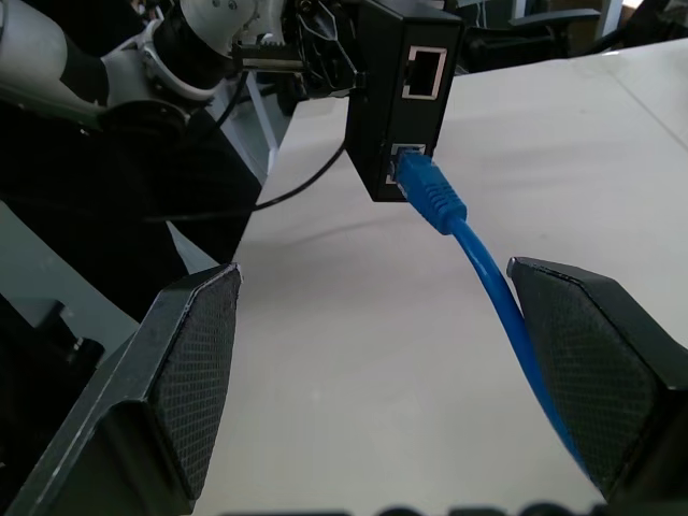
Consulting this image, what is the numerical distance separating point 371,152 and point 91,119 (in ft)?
0.857

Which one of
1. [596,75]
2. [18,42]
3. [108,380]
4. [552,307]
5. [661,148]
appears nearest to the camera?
[108,380]

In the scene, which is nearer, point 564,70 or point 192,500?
point 192,500

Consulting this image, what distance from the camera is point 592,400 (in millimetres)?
70

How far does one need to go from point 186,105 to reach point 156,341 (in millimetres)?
303

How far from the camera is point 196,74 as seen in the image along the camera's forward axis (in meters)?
0.301

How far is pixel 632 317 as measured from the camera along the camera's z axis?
6.7cm

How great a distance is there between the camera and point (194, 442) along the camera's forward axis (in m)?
0.069

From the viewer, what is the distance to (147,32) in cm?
29.8

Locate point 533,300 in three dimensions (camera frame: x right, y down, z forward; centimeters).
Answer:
(4.2, 0.9, 9.1)

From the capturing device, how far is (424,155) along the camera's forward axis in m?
0.153

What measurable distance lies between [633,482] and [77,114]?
0.366 meters

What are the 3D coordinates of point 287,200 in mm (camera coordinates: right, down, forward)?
(-48, -54, 399)

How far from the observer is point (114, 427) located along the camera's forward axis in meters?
0.056

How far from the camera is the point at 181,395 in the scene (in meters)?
0.065

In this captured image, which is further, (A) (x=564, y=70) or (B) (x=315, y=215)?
(A) (x=564, y=70)

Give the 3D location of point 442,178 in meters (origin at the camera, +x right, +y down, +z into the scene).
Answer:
(0.031, -0.023, 0.127)

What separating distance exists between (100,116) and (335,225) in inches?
7.81

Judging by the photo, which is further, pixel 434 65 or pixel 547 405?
pixel 434 65

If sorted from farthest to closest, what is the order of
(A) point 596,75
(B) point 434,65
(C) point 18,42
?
1. (A) point 596,75
2. (C) point 18,42
3. (B) point 434,65

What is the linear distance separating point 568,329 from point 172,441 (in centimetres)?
7.0

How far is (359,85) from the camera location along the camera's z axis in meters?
0.156

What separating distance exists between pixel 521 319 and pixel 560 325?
0.047ft
